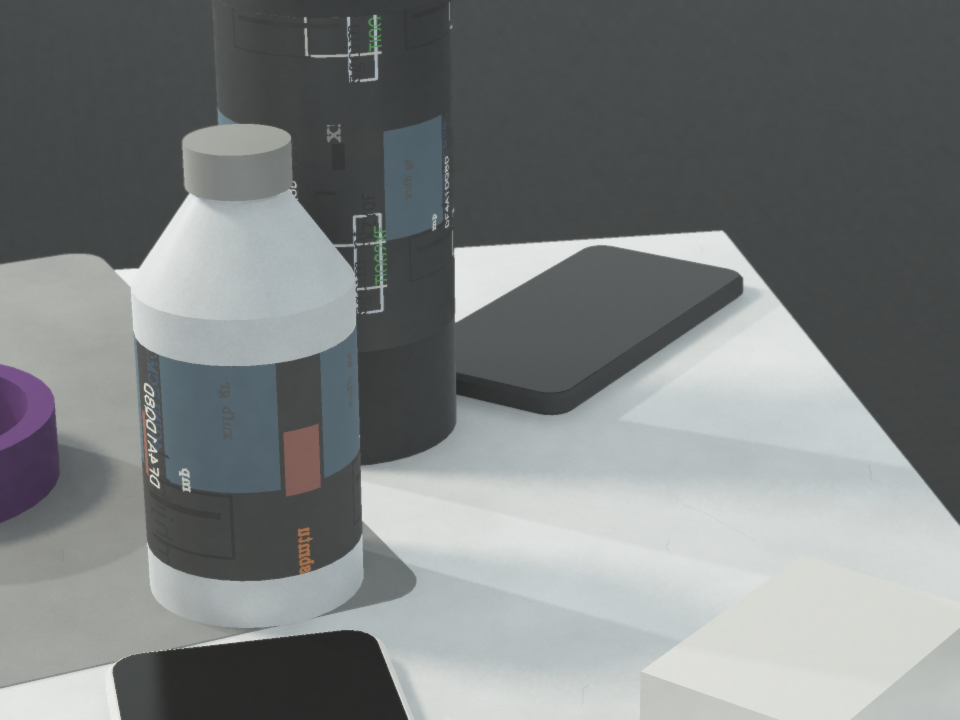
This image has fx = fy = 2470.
* **sensor-to-bottle @ (248, 394) distance:** 67.9 cm
* **closer to camera (the point at (588, 235) vs the phone @ (583, 326)):** The phone @ (583, 326)
* **the point at (190, 578) camera depth:** 70.5 cm
* **sensor-to-point at (172, 281) distance:** 67.8 cm
* **the point at (338, 152) vs the point at (865, 582) depth delta:** 12.8 cm
* **Distance (the point at (169, 451), the bottle @ (248, 394)):** 3.2 cm
